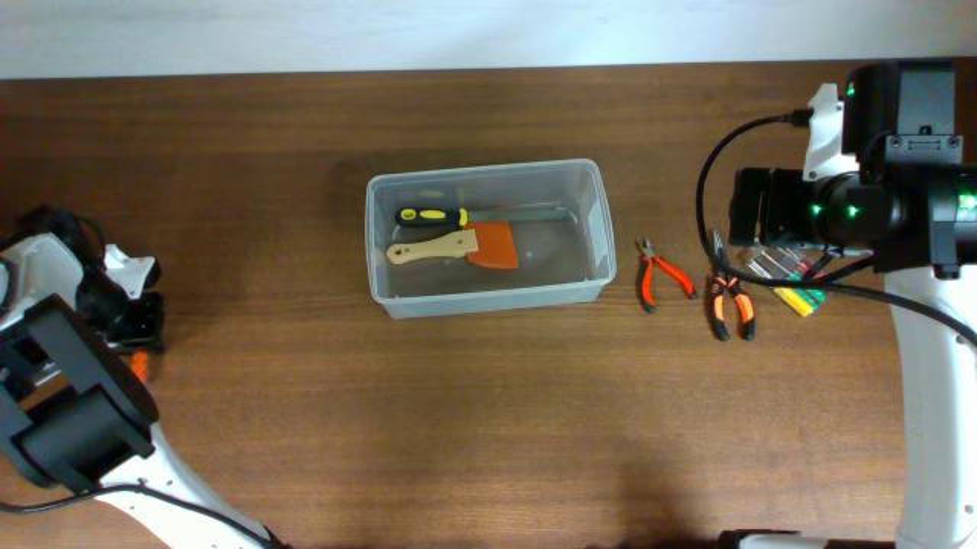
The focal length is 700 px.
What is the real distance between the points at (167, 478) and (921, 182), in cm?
58.8
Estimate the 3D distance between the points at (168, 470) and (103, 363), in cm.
11.2
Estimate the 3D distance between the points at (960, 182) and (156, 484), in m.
0.613
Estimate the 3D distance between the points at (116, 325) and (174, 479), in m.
0.306
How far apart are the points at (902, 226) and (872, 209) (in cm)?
2.2
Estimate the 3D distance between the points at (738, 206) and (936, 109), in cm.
17.4
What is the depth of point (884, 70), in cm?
46.9
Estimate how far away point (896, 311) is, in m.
0.434
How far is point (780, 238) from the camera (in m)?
0.582
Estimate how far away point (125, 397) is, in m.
0.528
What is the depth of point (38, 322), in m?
0.513
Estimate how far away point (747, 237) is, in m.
0.609
